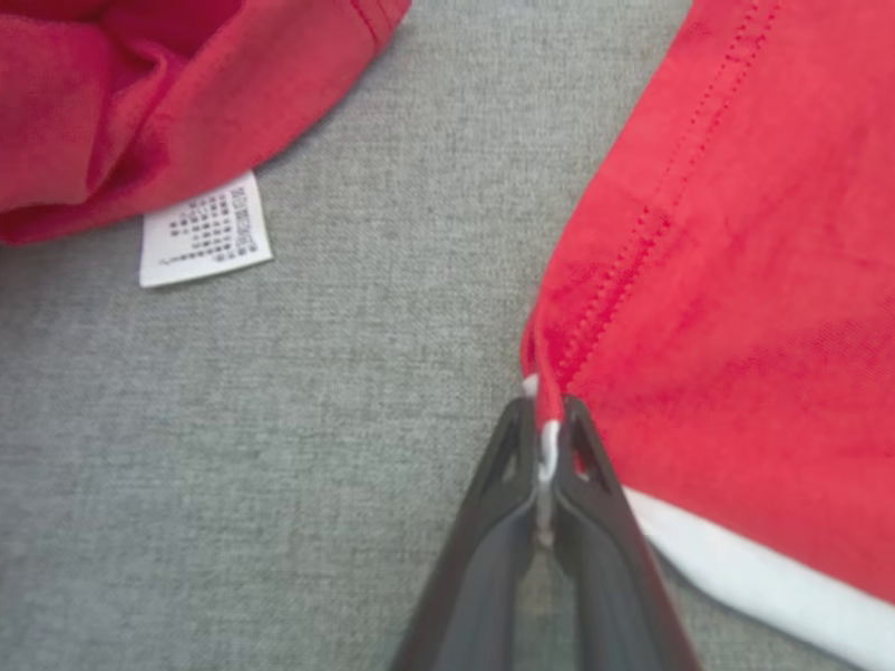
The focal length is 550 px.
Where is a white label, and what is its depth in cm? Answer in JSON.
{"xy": [202, 237], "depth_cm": 11.5}
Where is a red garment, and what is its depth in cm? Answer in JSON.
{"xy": [33, 118], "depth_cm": 8.4}
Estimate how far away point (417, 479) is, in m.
0.098
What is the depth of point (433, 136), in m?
0.126
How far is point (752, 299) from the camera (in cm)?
10.7
